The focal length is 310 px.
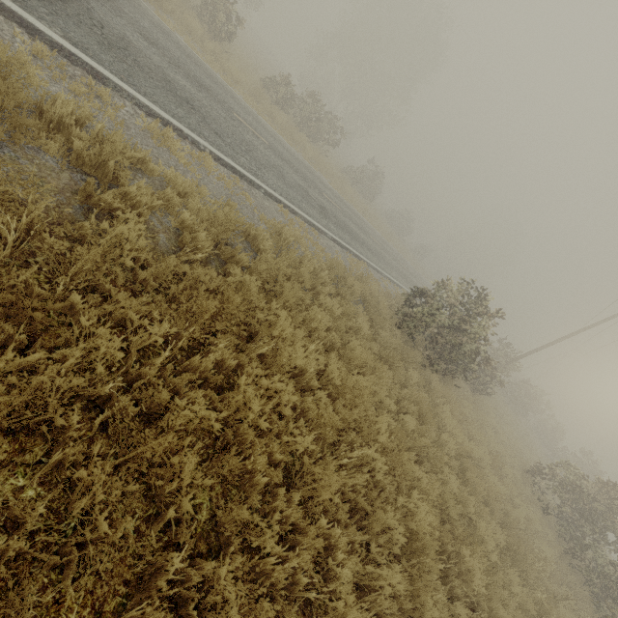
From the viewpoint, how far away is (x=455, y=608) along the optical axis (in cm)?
475

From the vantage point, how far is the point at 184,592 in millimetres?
2305

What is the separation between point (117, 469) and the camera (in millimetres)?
2568

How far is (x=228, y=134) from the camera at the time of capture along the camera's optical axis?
8844mm

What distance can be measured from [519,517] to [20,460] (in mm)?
13157

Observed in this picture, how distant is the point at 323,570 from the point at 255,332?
3.22 meters

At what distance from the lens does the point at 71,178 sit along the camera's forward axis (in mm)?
3807

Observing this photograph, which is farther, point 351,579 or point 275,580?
point 351,579

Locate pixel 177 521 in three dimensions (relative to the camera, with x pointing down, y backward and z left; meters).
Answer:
(1.83, -2.66, 1.14)

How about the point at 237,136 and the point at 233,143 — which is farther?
the point at 237,136

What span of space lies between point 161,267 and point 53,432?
2173 mm

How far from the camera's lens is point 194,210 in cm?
538

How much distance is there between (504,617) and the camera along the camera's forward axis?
5.49 metres

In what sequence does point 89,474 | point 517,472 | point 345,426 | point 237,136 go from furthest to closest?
point 517,472, point 237,136, point 345,426, point 89,474

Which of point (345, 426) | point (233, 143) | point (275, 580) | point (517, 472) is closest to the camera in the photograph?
point (275, 580)

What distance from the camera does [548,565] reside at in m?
8.37

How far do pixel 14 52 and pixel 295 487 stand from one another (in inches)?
274

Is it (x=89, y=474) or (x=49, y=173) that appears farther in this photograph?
(x=49, y=173)

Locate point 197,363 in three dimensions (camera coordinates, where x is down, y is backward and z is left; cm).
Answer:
(63, -357, 129)

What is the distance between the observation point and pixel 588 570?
430 inches

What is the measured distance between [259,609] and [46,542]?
1.56 meters
